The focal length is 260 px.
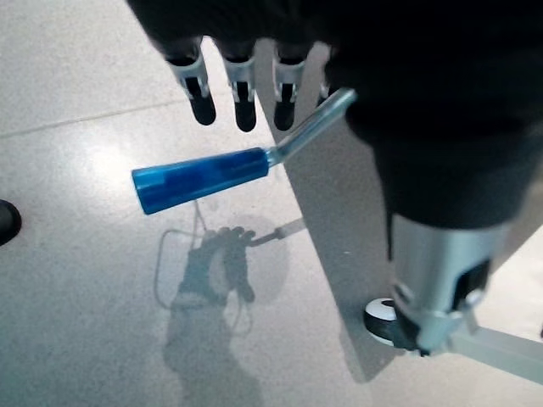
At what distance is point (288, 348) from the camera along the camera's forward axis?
0.471 metres

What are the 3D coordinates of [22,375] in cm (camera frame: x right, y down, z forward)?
(-33.8, 20.9, 34.6)

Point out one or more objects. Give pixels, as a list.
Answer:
- blue grip (198, 179)
- bent rod (310, 131)

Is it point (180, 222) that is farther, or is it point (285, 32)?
point (180, 222)

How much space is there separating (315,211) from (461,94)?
0.458m

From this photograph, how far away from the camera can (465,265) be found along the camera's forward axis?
0.120 meters

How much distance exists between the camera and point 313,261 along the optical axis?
1.677ft

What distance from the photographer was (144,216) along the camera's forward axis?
0.422 meters

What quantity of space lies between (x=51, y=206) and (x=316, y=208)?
0.428m

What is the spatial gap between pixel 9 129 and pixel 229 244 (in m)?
0.356

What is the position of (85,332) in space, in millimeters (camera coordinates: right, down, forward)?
(-272, 163, 377)

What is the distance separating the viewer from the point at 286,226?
50.2cm

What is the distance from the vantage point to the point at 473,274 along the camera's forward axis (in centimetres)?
12.4

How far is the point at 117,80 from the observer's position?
1.439ft

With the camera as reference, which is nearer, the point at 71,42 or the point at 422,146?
the point at 422,146

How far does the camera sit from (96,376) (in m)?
0.375

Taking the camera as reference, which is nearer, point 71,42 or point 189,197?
point 189,197

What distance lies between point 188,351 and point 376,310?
13.02 inches
